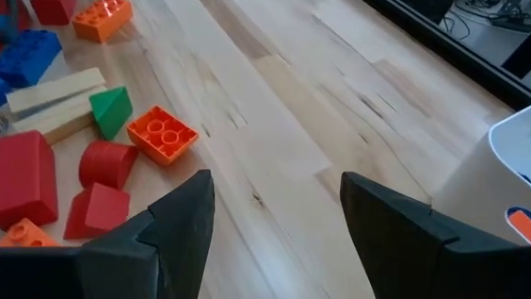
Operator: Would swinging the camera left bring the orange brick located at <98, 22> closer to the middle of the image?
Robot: Yes.
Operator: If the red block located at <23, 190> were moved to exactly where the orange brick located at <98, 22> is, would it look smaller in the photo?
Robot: Yes.
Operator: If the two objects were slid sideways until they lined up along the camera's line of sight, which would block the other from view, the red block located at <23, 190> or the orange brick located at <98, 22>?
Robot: The red block.
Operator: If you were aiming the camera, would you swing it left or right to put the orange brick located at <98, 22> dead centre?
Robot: Left.
